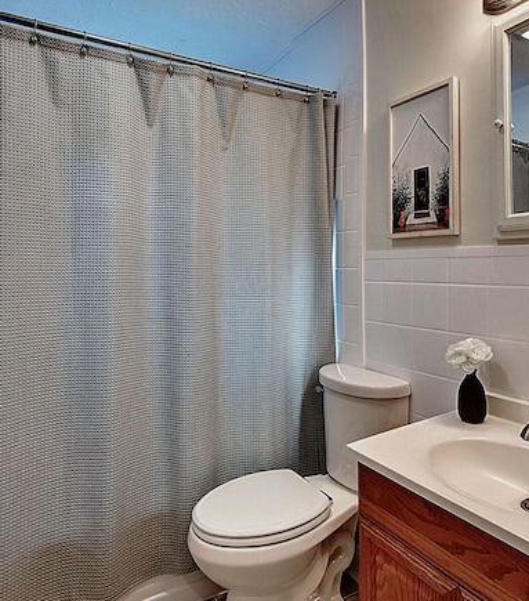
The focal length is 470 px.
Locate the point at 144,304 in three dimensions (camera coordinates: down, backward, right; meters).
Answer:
(0.02, -1.63, -0.39)

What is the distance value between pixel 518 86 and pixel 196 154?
101 cm

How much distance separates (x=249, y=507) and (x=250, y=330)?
2.10ft

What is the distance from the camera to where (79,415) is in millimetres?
1508

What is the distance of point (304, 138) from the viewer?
1.91m

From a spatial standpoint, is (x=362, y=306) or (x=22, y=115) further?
(x=362, y=306)

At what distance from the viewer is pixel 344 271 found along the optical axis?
1892mm

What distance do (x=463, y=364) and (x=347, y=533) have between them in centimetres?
80

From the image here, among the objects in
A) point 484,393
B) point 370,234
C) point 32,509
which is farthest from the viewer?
point 370,234

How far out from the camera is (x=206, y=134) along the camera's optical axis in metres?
1.74

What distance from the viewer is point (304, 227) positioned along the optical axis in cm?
190

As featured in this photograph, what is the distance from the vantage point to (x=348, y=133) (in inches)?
73.5

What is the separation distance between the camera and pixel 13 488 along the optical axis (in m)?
1.42

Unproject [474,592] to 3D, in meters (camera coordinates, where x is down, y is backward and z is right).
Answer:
(0.53, -0.79, 0.38)

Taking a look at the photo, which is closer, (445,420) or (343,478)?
(445,420)

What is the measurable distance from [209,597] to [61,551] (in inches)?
23.3

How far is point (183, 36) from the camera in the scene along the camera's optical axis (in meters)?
2.18

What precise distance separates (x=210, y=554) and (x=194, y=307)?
792 millimetres

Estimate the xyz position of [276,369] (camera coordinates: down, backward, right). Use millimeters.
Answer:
(275, -1839, 55)

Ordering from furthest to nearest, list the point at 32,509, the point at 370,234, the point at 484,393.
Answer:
1. the point at 370,234
2. the point at 32,509
3. the point at 484,393

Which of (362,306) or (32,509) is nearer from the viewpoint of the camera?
(32,509)

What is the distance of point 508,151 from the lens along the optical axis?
1220 millimetres

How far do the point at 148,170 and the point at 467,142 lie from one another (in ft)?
3.33
